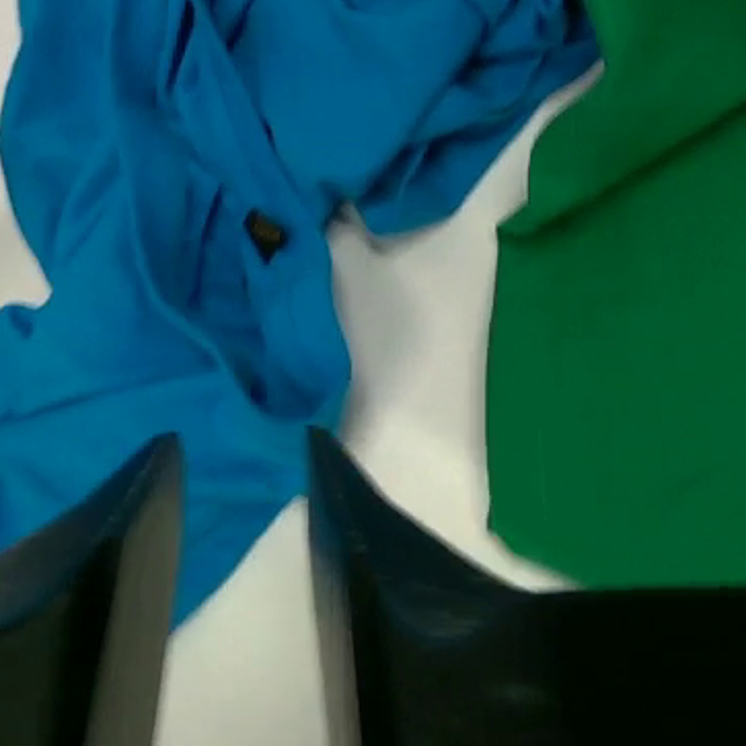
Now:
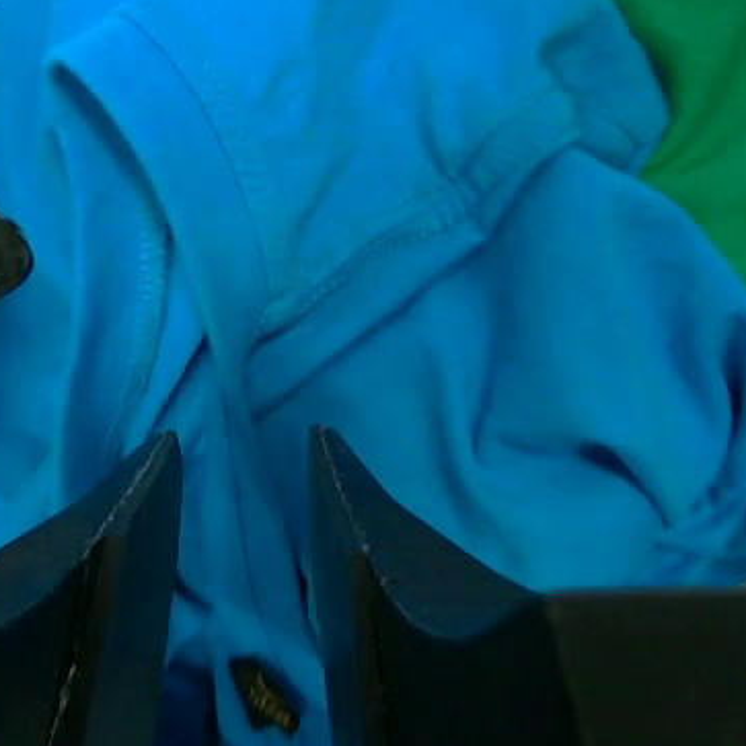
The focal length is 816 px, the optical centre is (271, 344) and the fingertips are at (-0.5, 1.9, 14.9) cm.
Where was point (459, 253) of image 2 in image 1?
out of view
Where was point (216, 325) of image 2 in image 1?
out of view
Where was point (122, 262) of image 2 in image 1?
out of view
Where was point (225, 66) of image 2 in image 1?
out of view
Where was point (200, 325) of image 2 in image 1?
out of view
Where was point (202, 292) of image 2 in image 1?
out of view
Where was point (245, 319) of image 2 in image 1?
out of view
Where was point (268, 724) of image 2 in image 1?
[271, 252]
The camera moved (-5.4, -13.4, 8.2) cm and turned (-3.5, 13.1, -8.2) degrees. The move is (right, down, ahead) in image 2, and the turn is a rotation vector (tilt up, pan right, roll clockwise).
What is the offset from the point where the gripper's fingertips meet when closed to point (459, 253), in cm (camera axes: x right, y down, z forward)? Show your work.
Match in image 1: out of view, so can't triangulate
Estimated depth: about 15.2 cm
Right of the camera = (x - centre x) * depth / focal length = (459 - 271) * 15.2 / 816 = 3.5 cm
Down from the camera = (y - centre y) * depth / focal length = (253 - 344) * 15.2 / 816 = -1.7 cm
Offset = (right, down, depth) - fingertips = (3.5, -1.7, 15.2) - (-0.5, 1.9, 14.9) = (4.0, -3.6, 0.3) cm
Would closing now pinch that exact spot? no
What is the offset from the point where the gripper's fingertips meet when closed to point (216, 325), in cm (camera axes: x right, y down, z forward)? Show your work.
Match in image 1: out of view, so can't triangulate
Estimated depth: about 15.3 cm
Right of the camera = (x - centre x) * depth / focal length = (216 - 271) * 15.3 / 816 = -1.0 cm
Down from the camera = (y - centre y) * depth / focal length = (325 - 344) * 15.3 / 816 = -0.4 cm
Offset = (right, down, depth) - fingertips = (-1.0, -0.4, 15.3) - (-0.5, 1.9, 14.9) = (-0.5, -2.3, 0.4) cm
Would closing now pinch that exact spot? no
